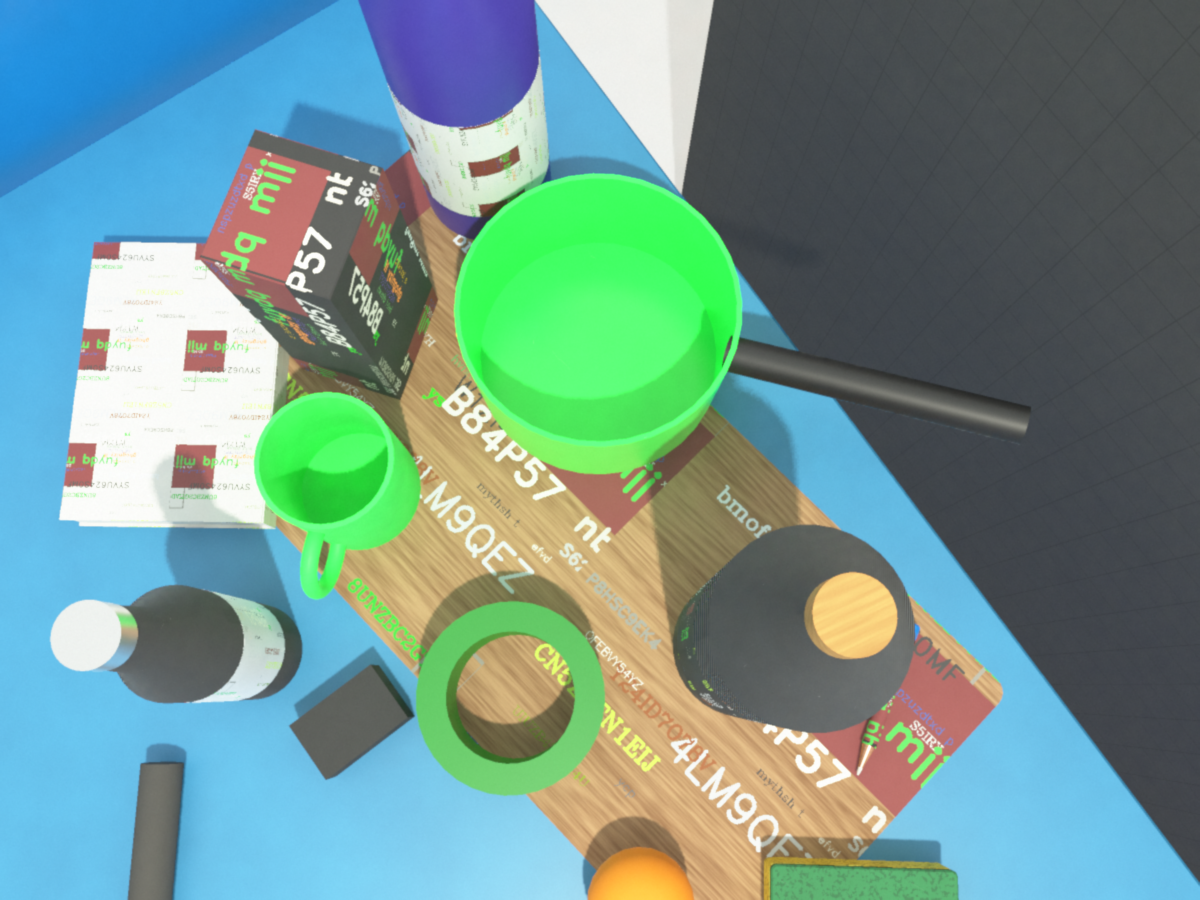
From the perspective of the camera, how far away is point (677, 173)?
1.712 metres

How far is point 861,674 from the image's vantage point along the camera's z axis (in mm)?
413

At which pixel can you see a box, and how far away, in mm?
(324, 262), 534 mm

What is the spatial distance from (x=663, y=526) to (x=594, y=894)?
22.7 cm

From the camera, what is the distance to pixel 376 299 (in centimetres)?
60.1

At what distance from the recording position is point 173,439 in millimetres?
684

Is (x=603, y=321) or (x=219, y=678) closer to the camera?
(x=219, y=678)

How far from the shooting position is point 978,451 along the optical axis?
122.2 centimetres

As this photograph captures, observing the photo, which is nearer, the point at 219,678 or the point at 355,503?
the point at 219,678

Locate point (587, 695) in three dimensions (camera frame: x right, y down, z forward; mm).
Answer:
(-7, 144, 630)

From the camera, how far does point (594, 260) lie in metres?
0.735

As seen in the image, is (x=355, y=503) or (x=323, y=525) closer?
(x=323, y=525)

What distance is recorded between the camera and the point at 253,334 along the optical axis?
699 mm

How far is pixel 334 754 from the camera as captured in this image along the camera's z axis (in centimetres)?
64.4

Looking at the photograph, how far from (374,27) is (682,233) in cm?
23.4

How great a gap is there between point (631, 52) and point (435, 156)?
1.233 m

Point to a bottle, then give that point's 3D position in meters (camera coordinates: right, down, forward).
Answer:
[798, 632], at (0.075, 0.069, 0.404)

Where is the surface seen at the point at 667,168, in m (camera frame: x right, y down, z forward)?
(0.108, -0.451, 1.714)

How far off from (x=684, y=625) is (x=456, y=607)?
0.547 feet
